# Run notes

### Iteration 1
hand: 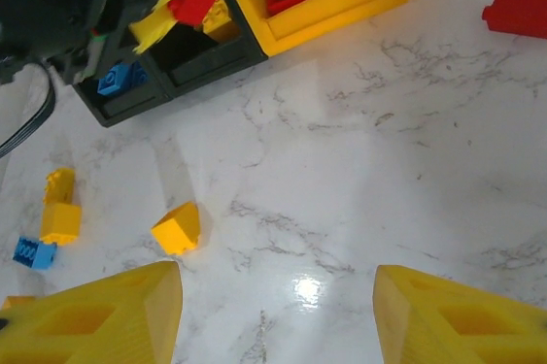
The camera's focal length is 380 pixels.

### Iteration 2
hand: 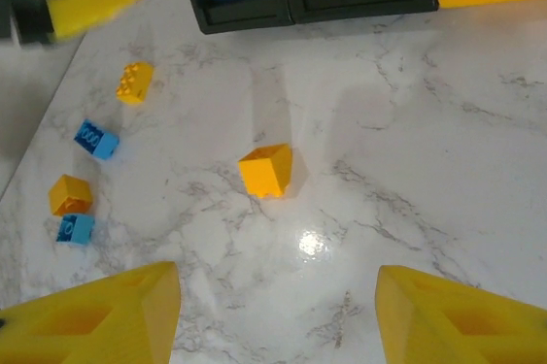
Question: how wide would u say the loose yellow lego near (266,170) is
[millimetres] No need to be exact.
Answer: 40 millimeters.

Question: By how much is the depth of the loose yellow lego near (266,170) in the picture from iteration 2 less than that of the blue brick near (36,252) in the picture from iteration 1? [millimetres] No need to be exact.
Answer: 173 millimeters.

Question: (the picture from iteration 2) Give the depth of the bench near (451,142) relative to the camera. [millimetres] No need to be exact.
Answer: 248 millimeters.

